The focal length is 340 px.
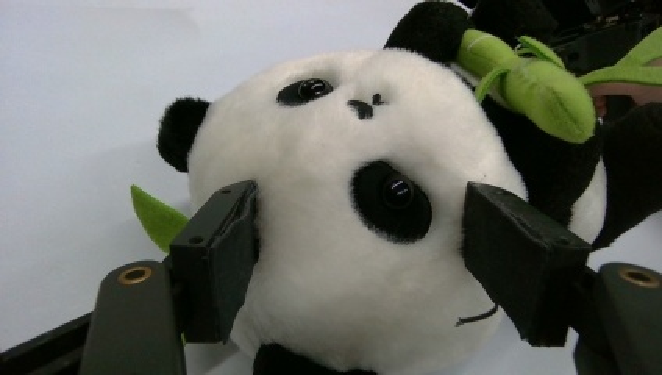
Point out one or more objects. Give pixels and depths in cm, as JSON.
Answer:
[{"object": "panda", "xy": [352, 227], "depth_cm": 10.8}]

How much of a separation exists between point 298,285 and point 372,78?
7.4cm

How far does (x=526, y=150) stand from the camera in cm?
14.2

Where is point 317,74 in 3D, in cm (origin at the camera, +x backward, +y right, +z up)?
(-12.7, -0.5, 4.2)

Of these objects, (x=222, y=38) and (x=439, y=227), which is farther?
(x=222, y=38)

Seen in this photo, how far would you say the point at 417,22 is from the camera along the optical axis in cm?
16.2

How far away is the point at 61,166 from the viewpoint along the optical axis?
0.175 m

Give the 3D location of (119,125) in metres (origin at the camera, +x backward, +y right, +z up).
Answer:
(-0.201, -0.127, 0.037)

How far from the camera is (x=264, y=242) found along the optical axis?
0.112m

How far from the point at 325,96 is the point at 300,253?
0.182ft

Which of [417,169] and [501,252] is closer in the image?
[501,252]

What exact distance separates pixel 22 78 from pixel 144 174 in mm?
100

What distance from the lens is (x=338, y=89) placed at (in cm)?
12.0

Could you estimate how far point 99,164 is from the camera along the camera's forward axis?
0.596 ft

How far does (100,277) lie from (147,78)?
144 mm

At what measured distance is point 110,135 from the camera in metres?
0.195

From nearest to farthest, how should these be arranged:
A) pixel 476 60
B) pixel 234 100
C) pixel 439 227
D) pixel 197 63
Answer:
pixel 439 227 < pixel 234 100 < pixel 476 60 < pixel 197 63

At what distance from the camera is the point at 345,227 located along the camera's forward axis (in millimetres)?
108
